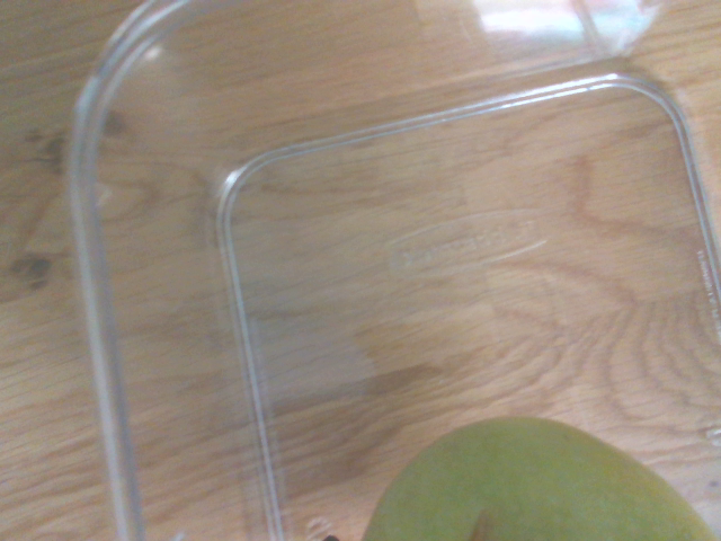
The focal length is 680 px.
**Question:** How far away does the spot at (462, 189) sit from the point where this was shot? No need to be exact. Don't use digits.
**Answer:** Ten inches

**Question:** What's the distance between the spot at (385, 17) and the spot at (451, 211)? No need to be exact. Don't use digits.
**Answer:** Three inches

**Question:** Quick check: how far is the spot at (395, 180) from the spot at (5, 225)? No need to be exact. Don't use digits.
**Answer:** Six inches

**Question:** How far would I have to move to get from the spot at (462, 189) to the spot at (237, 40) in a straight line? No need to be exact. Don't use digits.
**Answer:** Four inches

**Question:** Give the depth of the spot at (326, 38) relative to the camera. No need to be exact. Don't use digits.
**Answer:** Ten inches

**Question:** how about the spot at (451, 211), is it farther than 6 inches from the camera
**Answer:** Yep

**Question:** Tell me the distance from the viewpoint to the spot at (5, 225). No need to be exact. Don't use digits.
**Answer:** Ten inches

